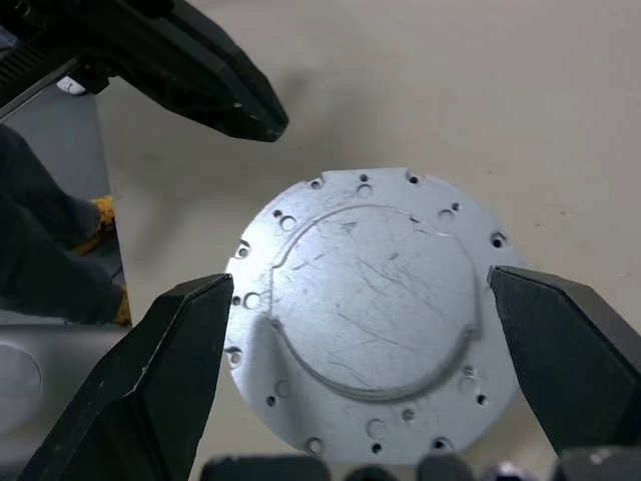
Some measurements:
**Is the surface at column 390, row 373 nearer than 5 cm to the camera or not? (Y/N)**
N

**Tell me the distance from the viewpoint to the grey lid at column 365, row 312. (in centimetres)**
10.5 cm

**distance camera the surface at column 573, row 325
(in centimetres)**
7.0 cm

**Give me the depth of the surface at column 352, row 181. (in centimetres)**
11.7 cm

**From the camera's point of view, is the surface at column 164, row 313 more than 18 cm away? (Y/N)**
N

